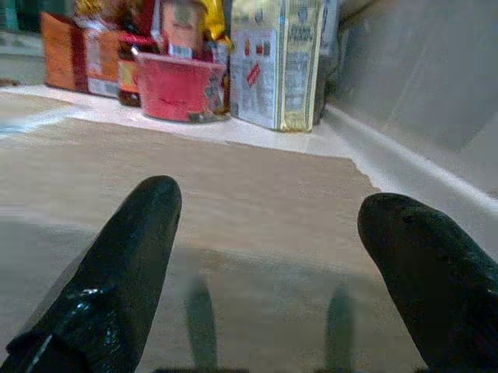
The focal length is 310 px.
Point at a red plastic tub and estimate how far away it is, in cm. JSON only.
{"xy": [180, 88], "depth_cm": 40.2}
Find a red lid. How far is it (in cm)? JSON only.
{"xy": [128, 38], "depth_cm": 46.7}
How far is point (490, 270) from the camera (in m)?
0.061
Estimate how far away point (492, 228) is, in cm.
16.0
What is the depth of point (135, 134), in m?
0.324
